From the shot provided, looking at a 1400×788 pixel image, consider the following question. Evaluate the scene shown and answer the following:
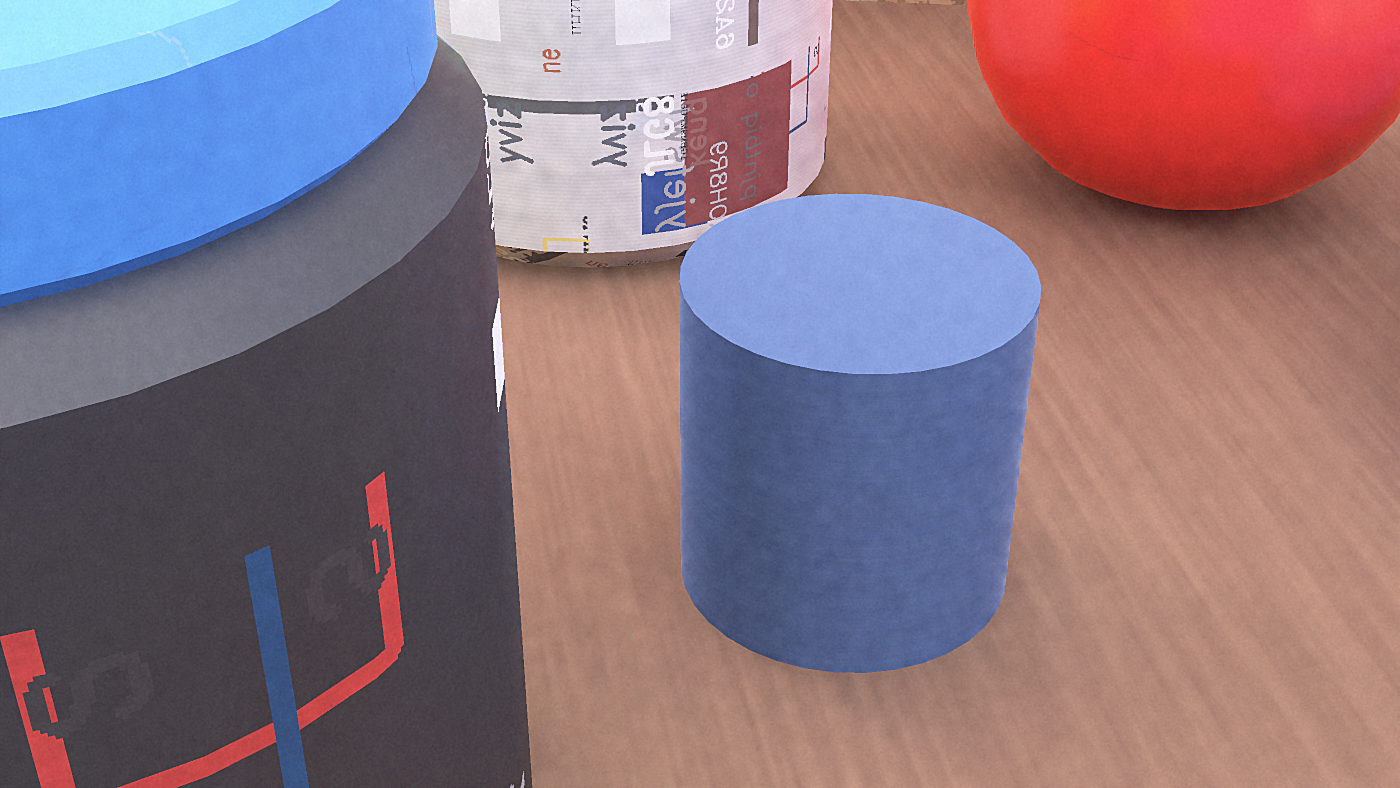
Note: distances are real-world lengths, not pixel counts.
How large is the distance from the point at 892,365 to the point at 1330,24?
114 millimetres

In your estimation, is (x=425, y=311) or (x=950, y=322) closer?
(x=425, y=311)

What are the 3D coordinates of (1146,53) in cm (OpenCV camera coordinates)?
(6.5, -5.0, 26.7)

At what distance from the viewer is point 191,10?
0.366 ft

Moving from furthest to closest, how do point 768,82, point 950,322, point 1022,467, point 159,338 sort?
1. point 768,82
2. point 1022,467
3. point 950,322
4. point 159,338

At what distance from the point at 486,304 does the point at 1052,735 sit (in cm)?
9.2

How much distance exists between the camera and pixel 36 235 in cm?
10.8

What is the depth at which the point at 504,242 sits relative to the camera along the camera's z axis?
0.924 ft

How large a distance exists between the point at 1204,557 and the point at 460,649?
0.11 metres

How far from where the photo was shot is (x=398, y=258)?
126 millimetres

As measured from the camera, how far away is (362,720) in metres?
0.14

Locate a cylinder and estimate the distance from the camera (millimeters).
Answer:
[852,427], 191 millimeters

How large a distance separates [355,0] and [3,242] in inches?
1.11

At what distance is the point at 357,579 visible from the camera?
133 mm

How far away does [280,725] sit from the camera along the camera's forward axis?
5.23 inches

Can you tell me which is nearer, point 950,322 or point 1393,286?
point 950,322

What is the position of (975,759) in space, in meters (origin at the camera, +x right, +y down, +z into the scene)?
(0.030, 0.040, 0.199)

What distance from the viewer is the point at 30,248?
10.8 cm
